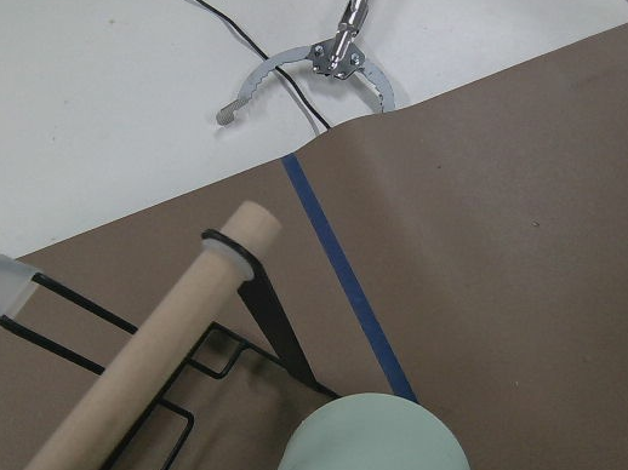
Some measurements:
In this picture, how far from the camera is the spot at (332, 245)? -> Somewhere near 13.7 inches.
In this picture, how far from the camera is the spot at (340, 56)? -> Somewhere near 20.8 inches.
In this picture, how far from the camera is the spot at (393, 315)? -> Somewhere near 12.7 inches.
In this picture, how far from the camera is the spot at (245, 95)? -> Somewhere near 20.8 inches.
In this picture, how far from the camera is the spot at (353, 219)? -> Somewhere near 13.9 inches.
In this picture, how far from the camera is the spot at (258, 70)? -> Somewhere near 21.3 inches.
